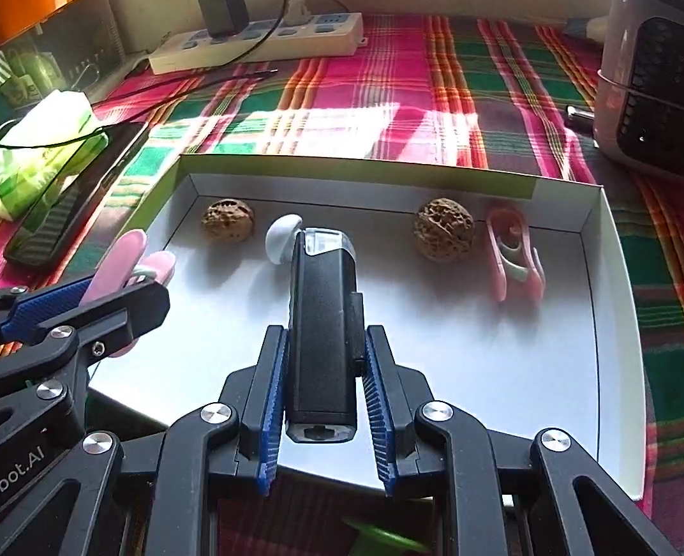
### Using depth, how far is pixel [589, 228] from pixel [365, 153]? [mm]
146

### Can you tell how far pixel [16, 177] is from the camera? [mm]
244

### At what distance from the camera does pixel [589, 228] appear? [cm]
17.5

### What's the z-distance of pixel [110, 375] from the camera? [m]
0.171

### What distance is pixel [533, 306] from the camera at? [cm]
16.9

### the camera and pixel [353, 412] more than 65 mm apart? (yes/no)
Yes.

